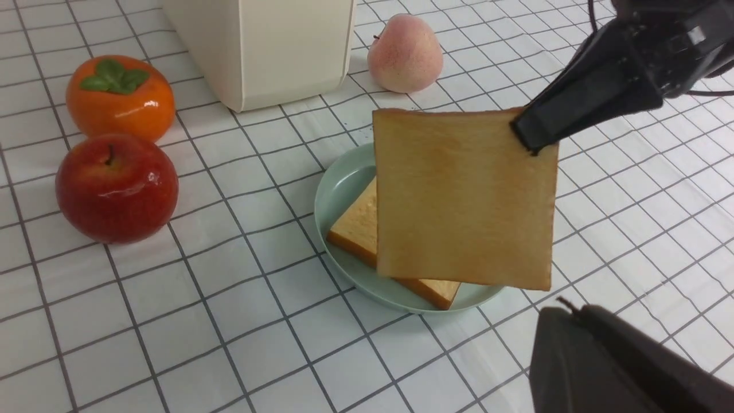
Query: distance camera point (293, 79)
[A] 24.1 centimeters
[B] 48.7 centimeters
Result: [B]
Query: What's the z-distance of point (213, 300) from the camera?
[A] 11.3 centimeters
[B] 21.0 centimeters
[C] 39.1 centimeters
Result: [C]
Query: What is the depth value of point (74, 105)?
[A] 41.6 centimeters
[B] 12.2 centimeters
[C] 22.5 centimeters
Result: [A]
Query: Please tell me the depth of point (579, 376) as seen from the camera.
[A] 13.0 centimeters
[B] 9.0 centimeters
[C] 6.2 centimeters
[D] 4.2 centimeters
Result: [B]
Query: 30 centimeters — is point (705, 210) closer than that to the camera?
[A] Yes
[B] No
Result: [B]
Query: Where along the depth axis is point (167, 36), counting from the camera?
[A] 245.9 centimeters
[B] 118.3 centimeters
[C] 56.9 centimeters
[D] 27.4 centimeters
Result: [C]
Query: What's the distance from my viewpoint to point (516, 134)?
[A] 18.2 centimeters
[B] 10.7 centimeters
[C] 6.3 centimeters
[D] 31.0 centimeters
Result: [D]
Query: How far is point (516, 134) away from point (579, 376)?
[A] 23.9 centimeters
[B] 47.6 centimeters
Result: [A]
